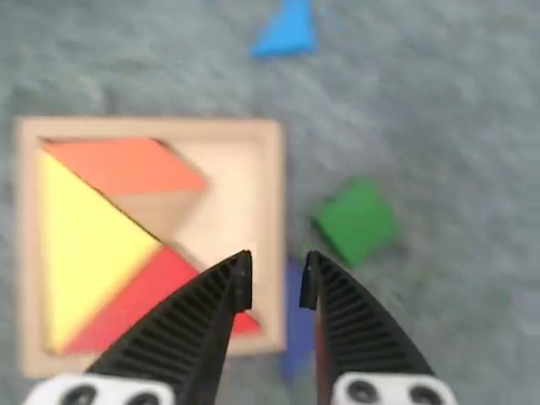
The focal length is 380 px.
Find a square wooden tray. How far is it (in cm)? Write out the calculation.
Location: (151, 127)
Opposite edges: (18, 247), (284, 243)
Span in the image = √((284 - 18)² + (247 - 243)²) = 266 px
Physical span ≈ 13.1 cm
Depth = focal length · physical span / span in the image = 380 · 13.1 / 266 = 18.7 cm
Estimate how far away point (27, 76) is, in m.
0.197
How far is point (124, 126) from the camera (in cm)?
19.3
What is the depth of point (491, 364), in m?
0.245
